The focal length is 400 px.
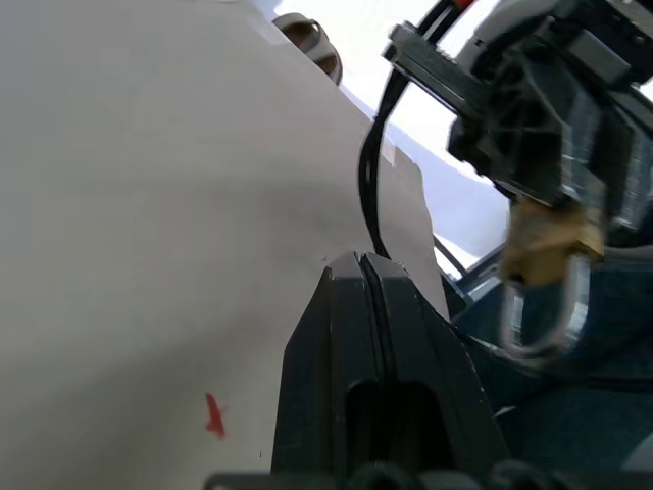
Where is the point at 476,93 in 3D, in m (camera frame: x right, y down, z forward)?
(0.056, -0.057, 0.148)

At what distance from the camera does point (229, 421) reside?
0.499ft

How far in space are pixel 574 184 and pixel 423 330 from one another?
0.228 ft

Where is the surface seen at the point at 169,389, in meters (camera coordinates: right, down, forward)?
(-0.056, 0.051, 0.144)

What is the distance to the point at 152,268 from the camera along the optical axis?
172mm

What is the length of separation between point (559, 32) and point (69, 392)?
191 mm

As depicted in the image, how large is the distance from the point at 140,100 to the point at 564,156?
23.7 centimetres

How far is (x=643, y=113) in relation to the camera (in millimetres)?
124

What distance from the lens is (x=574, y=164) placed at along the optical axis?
0.359 feet

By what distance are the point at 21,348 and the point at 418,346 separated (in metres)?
0.120

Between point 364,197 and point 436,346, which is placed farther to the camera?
point 364,197

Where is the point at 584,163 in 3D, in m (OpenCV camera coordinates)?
(0.072, -0.023, 0.112)

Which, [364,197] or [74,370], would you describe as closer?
[74,370]

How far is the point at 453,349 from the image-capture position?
67mm

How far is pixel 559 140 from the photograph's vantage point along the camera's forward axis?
0.114 meters

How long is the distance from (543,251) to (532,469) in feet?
0.206

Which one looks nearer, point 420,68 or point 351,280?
point 351,280

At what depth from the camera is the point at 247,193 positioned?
0.873 feet

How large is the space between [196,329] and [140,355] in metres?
0.028

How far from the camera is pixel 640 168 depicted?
118 mm

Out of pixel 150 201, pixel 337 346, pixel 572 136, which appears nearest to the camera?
pixel 337 346

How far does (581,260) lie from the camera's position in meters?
0.097

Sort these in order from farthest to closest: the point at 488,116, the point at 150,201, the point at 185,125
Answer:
the point at 185,125
the point at 150,201
the point at 488,116
